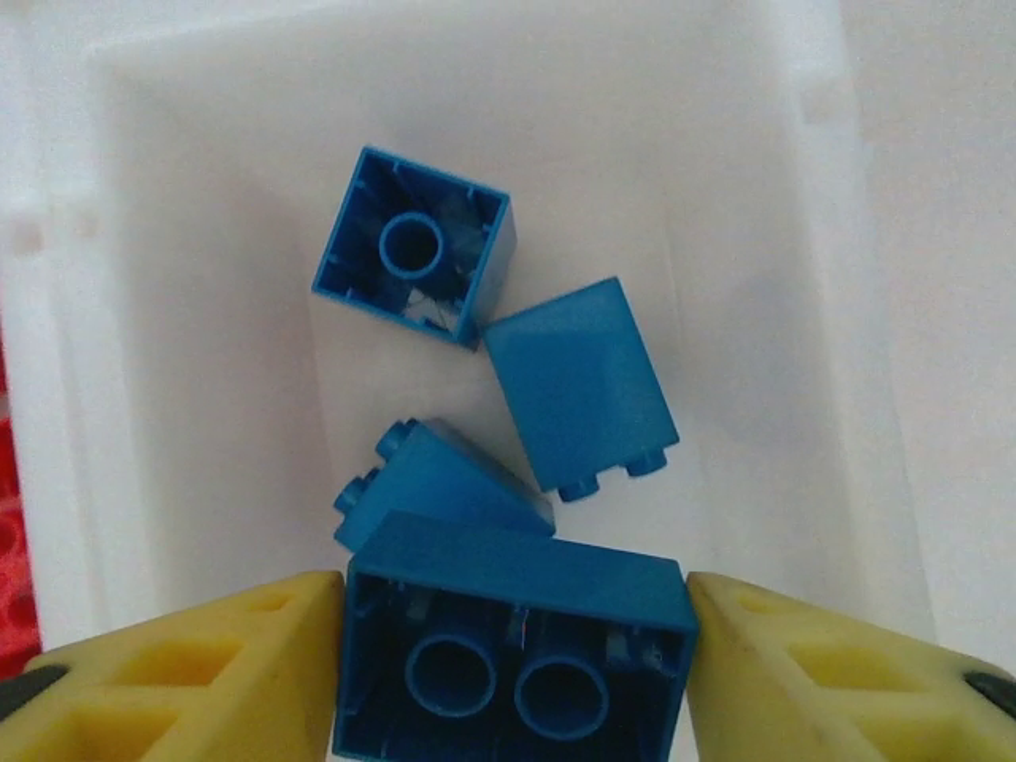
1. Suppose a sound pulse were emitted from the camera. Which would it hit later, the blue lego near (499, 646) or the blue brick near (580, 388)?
the blue brick
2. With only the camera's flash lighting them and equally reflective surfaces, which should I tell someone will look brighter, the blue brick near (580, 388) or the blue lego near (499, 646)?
the blue lego
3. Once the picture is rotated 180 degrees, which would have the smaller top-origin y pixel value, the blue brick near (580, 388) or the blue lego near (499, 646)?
the blue lego
